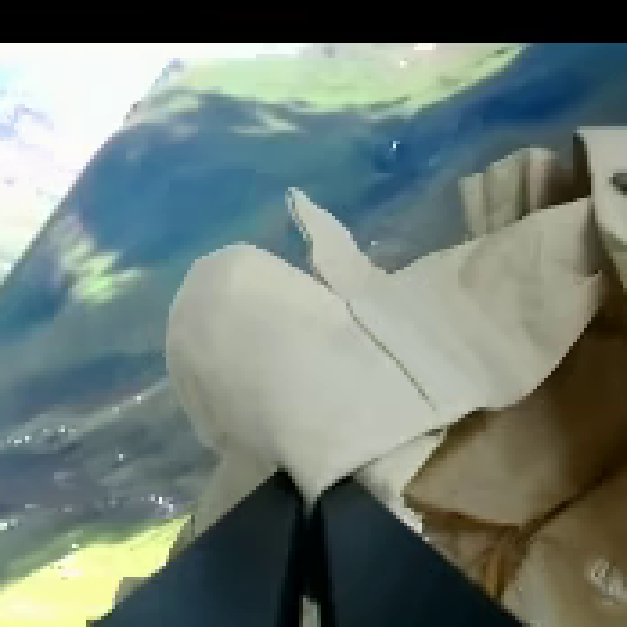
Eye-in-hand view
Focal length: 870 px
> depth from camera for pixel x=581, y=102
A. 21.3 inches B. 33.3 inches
A.
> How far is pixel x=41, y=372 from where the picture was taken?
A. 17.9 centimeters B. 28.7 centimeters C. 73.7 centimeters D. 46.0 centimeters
D.
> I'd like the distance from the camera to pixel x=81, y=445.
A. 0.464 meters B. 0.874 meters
A.
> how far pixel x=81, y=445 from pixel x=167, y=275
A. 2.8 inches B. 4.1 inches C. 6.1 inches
B.
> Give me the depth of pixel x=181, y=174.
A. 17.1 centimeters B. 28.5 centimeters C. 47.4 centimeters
C.
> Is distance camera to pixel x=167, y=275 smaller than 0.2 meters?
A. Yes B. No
B.
